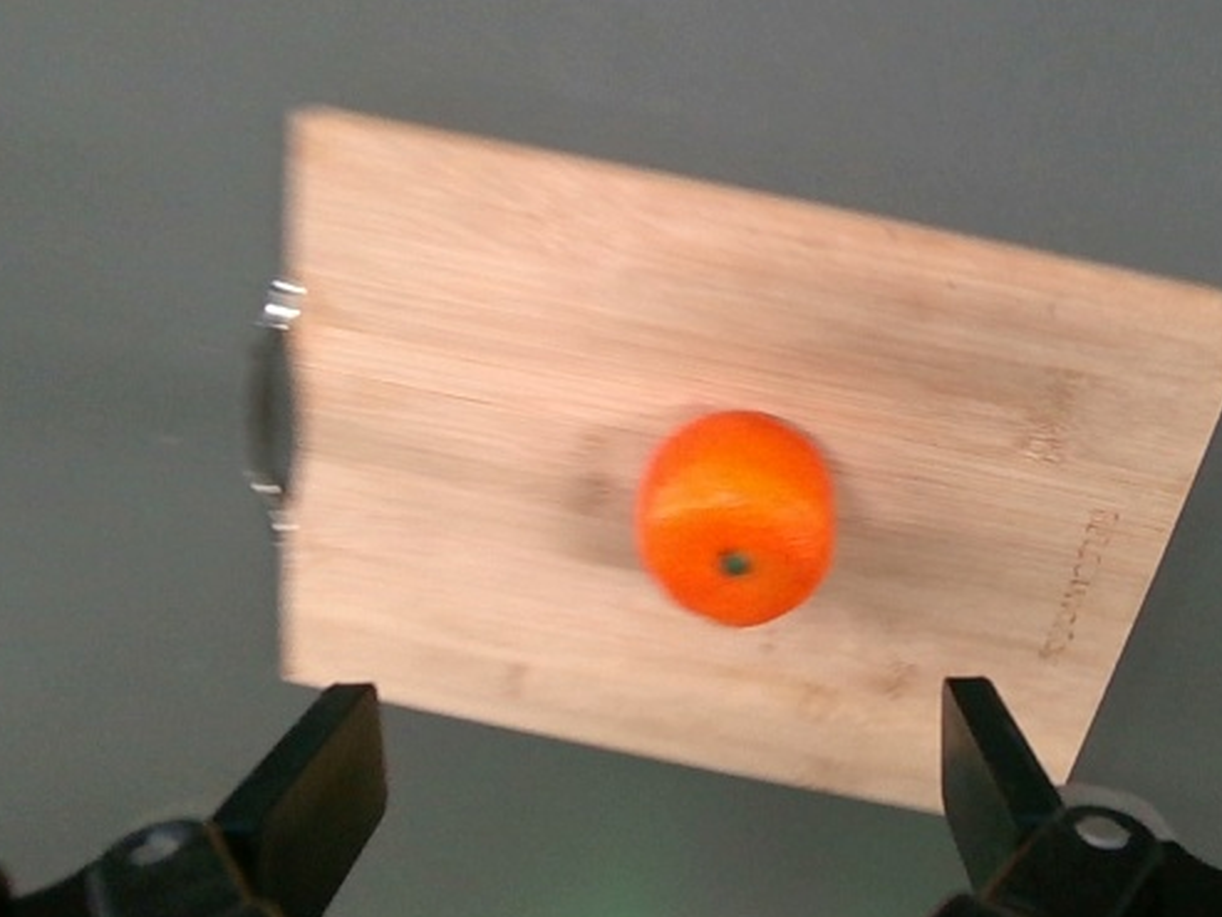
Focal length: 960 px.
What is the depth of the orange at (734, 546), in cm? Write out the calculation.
Real size ≈ 7.1 cm
Endpoints: (734, 412), (734, 625)
Apparent size = 625 - 412 = 213 px
Distance = focal length * real size / apparent size = 960 * 7.1 / 213 = 32.0 cm
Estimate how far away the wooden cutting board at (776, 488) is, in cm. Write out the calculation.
Real size ≈ 32.6 cm
Endpoints: (299, 393), (1155, 564)
Apparent size = sqrt((1155 - 299)^2 + (564 - 393)^2) = 873 px
Distance = focal length * real size / apparent size = 960 * 32.6 / 873 = 35.8 cm
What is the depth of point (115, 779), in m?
0.45
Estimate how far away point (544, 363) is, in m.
0.35
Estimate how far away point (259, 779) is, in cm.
12.0
